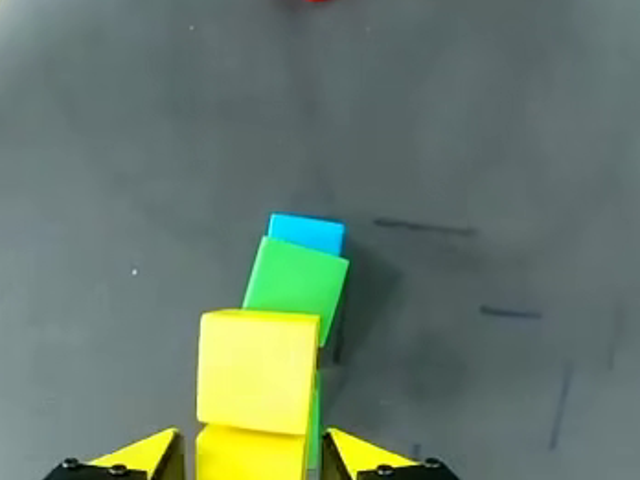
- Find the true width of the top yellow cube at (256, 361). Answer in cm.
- Approximately 3.0cm.
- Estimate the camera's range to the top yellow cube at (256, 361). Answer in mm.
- Around 98mm.
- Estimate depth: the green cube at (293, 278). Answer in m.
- Around 0.125m.
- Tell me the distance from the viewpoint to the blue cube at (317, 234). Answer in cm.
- About 15.2cm from the camera.
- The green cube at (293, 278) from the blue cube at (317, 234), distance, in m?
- approx 0.035m
